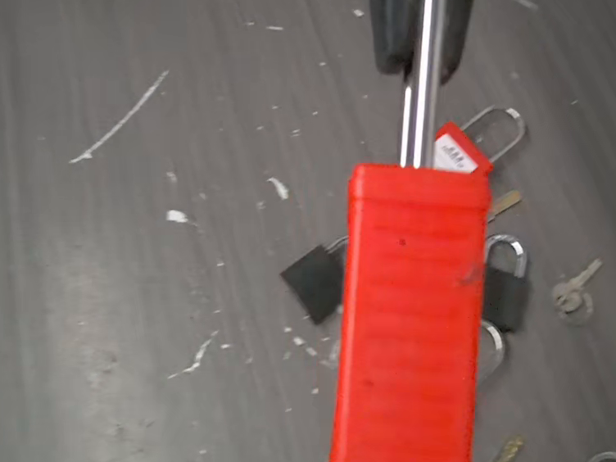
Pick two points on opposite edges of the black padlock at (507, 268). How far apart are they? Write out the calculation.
Real size ≈ 5.3 cm
Endpoints: (504, 330), (509, 235)
Apparent size = √((509 - 504)² + (330 - 235)²) = 95 px
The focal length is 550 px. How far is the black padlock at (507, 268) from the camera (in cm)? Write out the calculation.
Depth = focal length × real size / apparent size = 550 × 5.3 / 95 = 30.7 cm
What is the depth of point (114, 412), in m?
0.28
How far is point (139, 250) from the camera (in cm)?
31.2
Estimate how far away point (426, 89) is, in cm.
9.2
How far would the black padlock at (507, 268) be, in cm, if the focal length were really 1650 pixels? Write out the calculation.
Depth = focal length × real size / apparent size = 1650 × 5.3 / 95 = 92.1 cm
